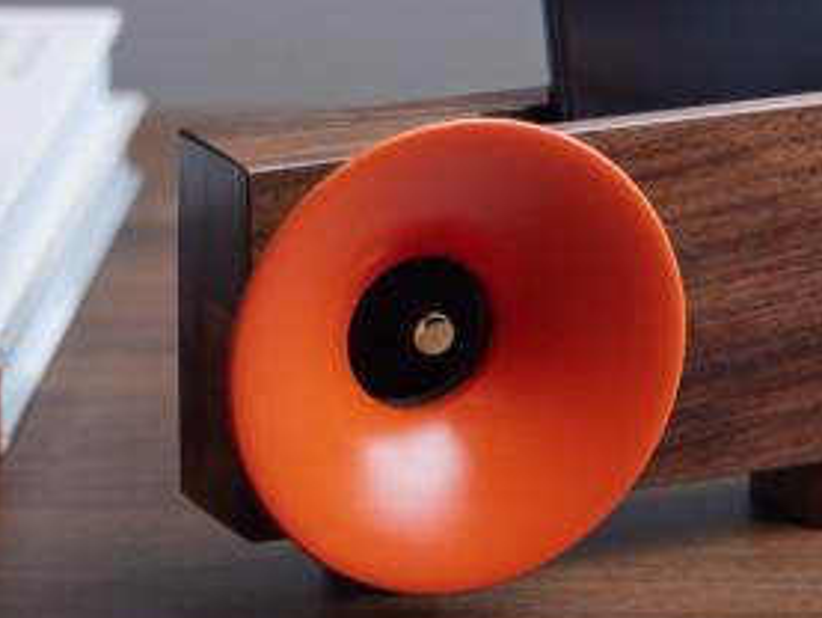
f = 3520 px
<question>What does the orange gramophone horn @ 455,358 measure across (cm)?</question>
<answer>It's about 9.9 centimetres across.</answer>
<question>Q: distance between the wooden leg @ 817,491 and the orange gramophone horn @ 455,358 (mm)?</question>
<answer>My estimate is 92 millimetres.</answer>
